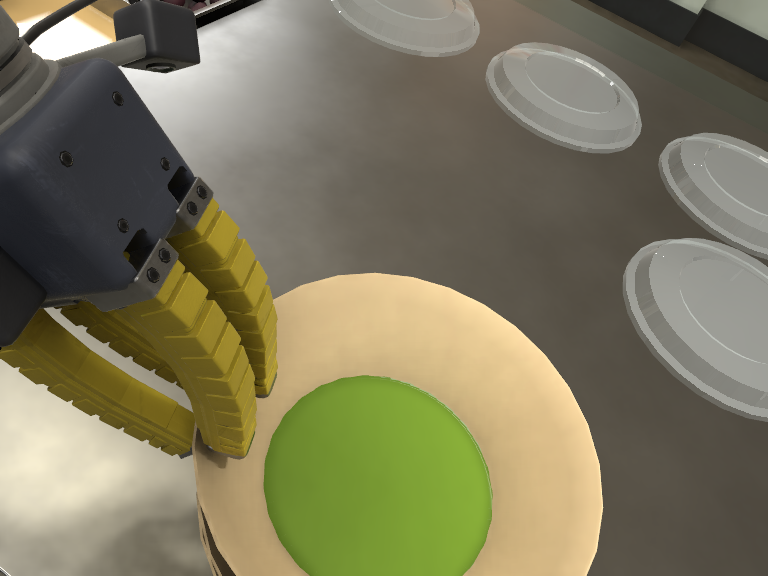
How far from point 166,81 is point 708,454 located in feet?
1.864

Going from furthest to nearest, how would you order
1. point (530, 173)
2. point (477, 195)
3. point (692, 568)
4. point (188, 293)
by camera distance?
point (530, 173) → point (477, 195) → point (692, 568) → point (188, 293)

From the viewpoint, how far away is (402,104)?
2.193 feet

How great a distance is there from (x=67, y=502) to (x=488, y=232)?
39.1 centimetres

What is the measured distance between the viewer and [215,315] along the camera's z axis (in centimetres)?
21.0

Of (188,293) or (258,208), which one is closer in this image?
(188,293)

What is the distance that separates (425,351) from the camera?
362mm

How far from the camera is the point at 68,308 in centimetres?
26.0

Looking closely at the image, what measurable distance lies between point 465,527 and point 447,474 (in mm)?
29

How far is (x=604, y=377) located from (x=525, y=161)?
0.853 ft

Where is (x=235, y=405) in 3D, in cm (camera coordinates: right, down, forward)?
(-5.4, 4.3, 23.0)

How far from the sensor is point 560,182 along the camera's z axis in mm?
650

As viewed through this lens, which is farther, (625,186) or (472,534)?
(625,186)

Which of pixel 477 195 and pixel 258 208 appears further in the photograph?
pixel 477 195

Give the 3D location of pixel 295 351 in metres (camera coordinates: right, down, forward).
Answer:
(-0.047, 0.034, 0.333)

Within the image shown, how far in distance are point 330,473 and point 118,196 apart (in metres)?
0.195

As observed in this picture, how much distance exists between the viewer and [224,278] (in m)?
0.224

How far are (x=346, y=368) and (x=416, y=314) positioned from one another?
5.0 centimetres

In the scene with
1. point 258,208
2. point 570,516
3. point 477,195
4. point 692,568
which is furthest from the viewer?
point 477,195

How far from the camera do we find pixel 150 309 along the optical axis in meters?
0.194

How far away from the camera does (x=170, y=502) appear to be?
0.360 m

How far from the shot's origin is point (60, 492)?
34.9 cm

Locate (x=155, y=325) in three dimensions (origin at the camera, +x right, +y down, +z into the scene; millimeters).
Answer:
(-73, 12, 199)
